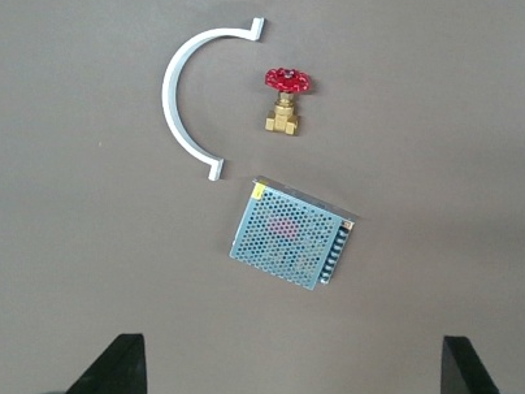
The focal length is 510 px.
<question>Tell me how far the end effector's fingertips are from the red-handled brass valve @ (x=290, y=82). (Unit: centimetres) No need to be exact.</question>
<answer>It's 43 cm.</answer>
